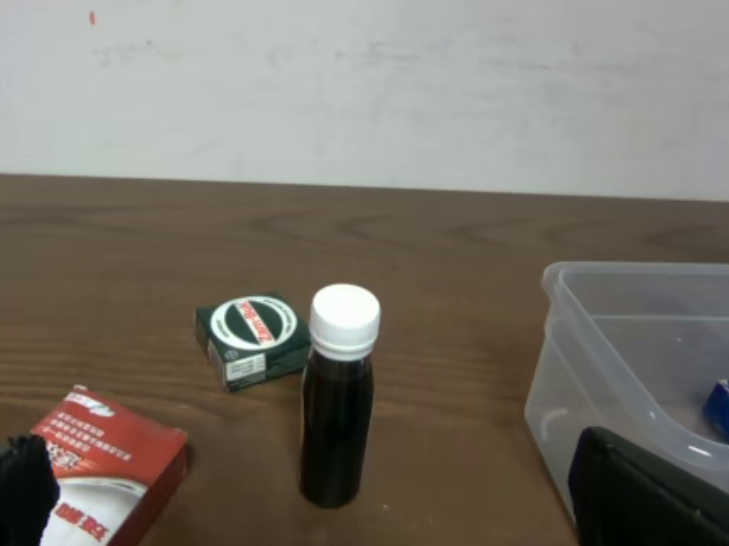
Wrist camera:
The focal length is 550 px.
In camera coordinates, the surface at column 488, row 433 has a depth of 33.4cm.
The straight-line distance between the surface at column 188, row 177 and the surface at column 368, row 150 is 20.4cm.
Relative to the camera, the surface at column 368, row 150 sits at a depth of 60.3cm.
